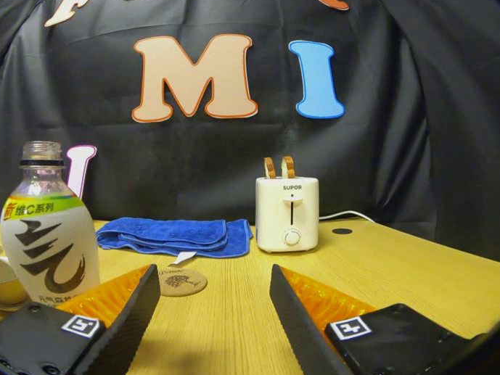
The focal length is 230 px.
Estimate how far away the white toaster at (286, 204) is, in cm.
46.7
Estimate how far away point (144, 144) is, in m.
0.708
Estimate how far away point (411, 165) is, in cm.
74.0
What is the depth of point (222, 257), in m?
0.431
